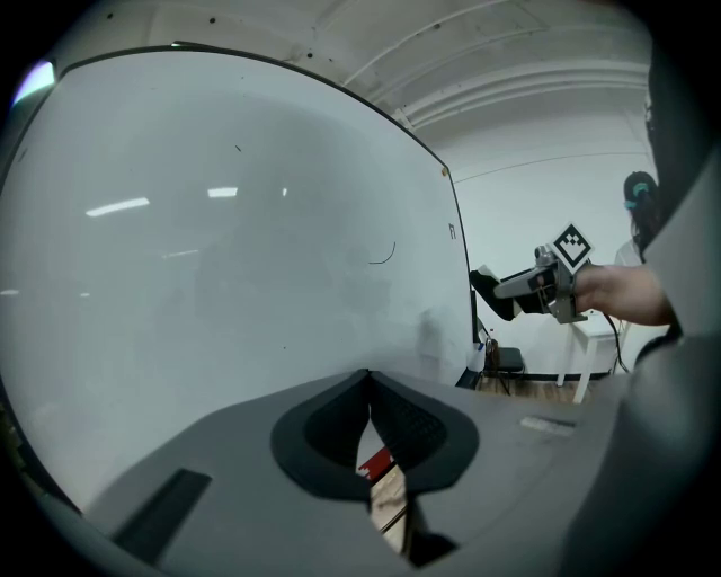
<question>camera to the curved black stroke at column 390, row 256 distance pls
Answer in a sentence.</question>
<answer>The camera sees the curved black stroke at column 390, row 256 at a depth of 0.323 metres.</answer>
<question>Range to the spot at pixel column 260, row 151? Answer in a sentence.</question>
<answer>The camera is separated from the spot at pixel column 260, row 151 by 0.169 metres.</answer>
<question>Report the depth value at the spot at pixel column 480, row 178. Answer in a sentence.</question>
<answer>The camera is separated from the spot at pixel column 480, row 178 by 1.386 metres.</answer>
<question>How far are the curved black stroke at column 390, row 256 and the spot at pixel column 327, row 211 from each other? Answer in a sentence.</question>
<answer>A straight line from the curved black stroke at column 390, row 256 to the spot at pixel column 327, row 211 would be 0.147 metres long.</answer>
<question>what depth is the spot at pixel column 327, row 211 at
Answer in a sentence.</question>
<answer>The z-distance from the camera to the spot at pixel column 327, row 211 is 0.235 metres.</answer>
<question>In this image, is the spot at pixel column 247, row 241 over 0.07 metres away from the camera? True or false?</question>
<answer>true</answer>
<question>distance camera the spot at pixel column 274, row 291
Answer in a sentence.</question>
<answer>From the lens, the spot at pixel column 274, row 291 is about 0.183 metres away.</answer>
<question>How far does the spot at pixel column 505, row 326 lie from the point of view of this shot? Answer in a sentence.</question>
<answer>The camera's distance to the spot at pixel column 505, row 326 comes out to 1.392 metres.</answer>
